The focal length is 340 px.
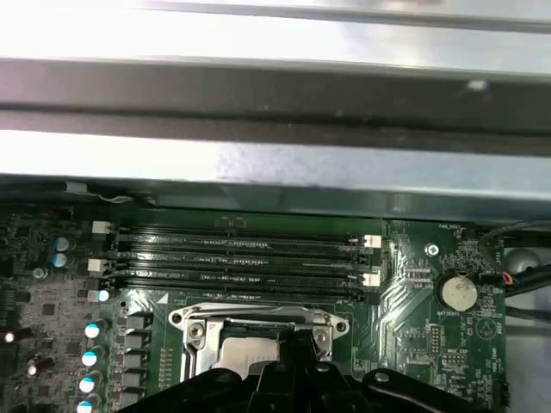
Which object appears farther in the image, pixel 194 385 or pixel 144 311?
pixel 144 311

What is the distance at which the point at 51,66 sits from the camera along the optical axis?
52 mm

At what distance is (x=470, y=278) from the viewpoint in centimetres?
19.4

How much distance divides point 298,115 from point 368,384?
90 mm

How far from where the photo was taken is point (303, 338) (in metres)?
0.142

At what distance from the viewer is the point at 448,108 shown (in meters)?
0.052

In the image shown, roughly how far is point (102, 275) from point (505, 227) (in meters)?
0.226

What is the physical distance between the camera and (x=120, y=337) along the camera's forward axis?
0.633 ft

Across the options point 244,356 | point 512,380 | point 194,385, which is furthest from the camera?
point 512,380

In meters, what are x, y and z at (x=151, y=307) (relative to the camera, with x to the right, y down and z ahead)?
(-0.070, 0.056, 0.196)

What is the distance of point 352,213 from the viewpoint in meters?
0.191

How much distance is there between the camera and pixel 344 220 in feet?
0.650

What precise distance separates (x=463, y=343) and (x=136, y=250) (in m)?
0.196

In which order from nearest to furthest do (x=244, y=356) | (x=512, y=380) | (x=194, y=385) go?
(x=194, y=385) < (x=244, y=356) < (x=512, y=380)

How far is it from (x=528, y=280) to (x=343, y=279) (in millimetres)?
117

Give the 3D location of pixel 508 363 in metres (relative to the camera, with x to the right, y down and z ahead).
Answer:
(0.145, 0.095, 0.208)

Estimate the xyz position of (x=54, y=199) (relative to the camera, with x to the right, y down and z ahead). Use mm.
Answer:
(-120, -6, 186)

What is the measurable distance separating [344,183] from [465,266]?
0.600 ft

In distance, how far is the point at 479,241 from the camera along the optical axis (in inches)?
7.89

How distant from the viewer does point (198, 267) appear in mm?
196

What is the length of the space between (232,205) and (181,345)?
0.280 ft

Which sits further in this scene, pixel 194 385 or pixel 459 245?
pixel 459 245

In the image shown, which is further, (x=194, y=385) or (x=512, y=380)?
(x=512, y=380)
